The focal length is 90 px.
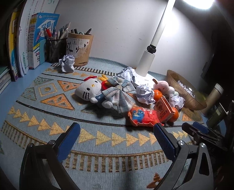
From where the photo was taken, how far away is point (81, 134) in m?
0.133

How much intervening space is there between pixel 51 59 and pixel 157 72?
1.661ft

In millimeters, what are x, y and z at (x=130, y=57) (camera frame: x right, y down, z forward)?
(66, -180, 374)

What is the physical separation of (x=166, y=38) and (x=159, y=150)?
0.441 meters

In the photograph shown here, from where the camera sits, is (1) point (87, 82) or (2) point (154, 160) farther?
(1) point (87, 82)

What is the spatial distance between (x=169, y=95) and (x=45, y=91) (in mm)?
354

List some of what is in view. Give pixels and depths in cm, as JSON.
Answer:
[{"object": "white cat plush", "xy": [89, 91], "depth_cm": 17.2}, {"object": "plaid bow", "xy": [118, 93], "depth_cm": 17.1}, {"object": "red snack packet", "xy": [142, 116], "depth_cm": 17.2}, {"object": "orange carton", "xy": [164, 109], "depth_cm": 19.8}, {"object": "patterned mat", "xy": [102, 138], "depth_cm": 13.9}]

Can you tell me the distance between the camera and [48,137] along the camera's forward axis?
105mm

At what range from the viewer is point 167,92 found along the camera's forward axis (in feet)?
0.840

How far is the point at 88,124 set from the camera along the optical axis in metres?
0.151

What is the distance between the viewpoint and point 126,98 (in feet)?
0.595

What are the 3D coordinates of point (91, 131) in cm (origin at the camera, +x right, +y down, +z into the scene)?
(-4.2, 5.8, 14.4)

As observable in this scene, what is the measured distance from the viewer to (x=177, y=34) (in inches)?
10.99

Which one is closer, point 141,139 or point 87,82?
point 141,139

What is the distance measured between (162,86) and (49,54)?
1.434ft

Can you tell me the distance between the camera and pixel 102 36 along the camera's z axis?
30.7cm

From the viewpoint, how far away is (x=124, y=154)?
0.416ft

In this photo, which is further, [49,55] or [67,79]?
[49,55]
